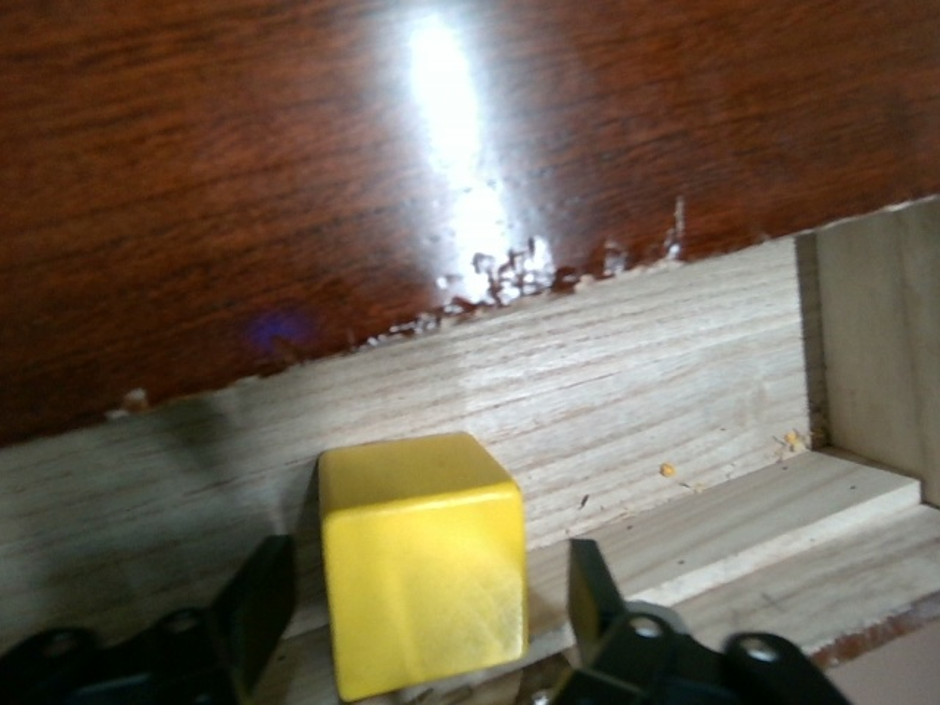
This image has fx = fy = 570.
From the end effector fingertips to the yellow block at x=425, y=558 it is 1.2 inches.
